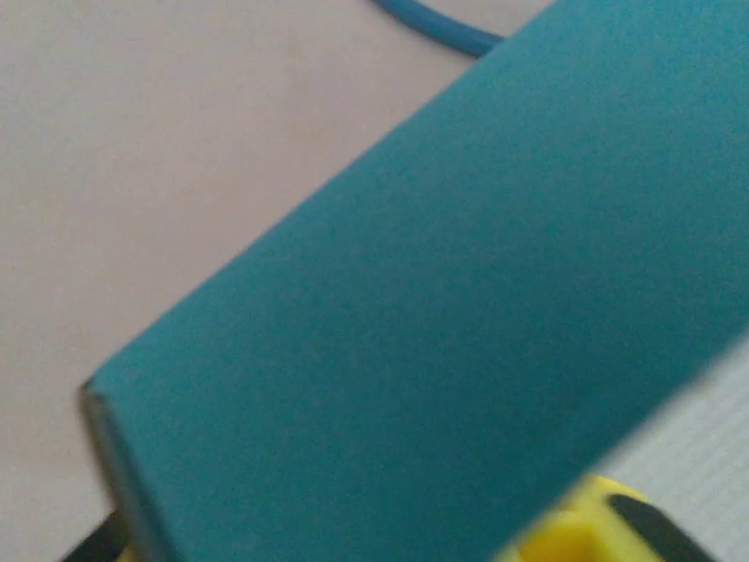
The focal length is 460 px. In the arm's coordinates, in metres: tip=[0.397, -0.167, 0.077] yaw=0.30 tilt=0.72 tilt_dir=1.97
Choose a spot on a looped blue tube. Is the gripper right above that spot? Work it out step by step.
Looped blue tube: pixel (459, 35)
Going straight down, the gripper lands at: (398, 435)
Offset right in the picture ≈ 0.027 m
Offset up in the picture ≈ 0.146 m
Picture right, in the arm's axes = (cos(yaw), sin(yaw)) = (cos(0.30), sin(0.30)) = (0.955, 0.296)
Picture up, in the arm's axes = (-sin(yaw), cos(yaw)) = (-0.296, 0.955)
Move = offset right × picture right + offset up × picture up = 0.027 × (0.955, 0.296) + 0.146 × (-0.296, 0.955) = (-0.017, 0.147) m
New position = tip + move = (0.397, -0.167) + (-0.017, 0.147) = (0.380, -0.020) m
Length of the move = √((-0.017)² + 0.147²) = 0.148 m
Lined up (within 0.02 m)? 0.148 ≥ 0.02, so no
